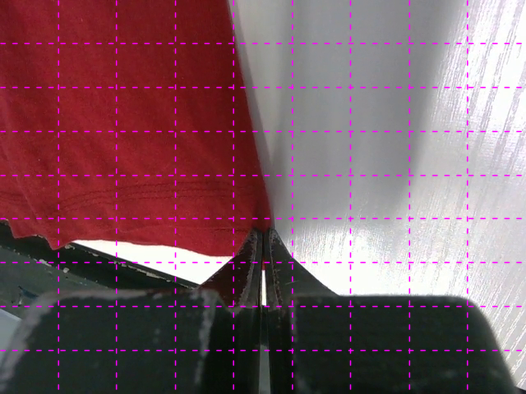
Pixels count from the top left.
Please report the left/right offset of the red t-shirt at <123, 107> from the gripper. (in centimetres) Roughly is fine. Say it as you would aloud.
seven centimetres left
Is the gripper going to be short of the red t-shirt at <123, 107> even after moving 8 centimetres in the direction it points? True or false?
false
